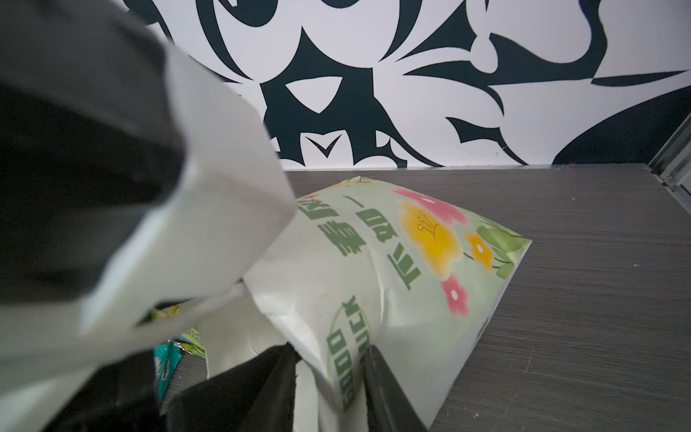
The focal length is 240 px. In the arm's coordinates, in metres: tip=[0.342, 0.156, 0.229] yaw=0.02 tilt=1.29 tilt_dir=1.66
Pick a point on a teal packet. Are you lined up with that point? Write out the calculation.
Teal packet: pixel (168, 362)
Spot straight below the gripper: (327, 356)
Offset right in the image ≈ -0.256 m
Offset up in the image ≈ 0.076 m, after correcting for the viewing angle (in raw pixels, the point is below the landing spot)
Image right, in the arm's axes = (cos(yaw), sin(yaw)) = (cos(0.02), sin(0.02)) = (1.000, 0.020)
Image up, in the arm's axes = (-sin(yaw), cos(yaw)) = (-0.020, 1.000)
Move = offset right · image right + offset up · image up = -0.256 · (1.000, 0.020) + 0.076 · (-0.020, 1.000) = (-0.258, 0.071) m
Goal = tip + move = (0.342, 0.156) + (-0.258, 0.071) = (0.084, 0.227) m
Distance to move = √((-0.258)² + 0.071²) = 0.268 m
Lined up (within 0.02 m)? 0.268 ≥ 0.02, so no
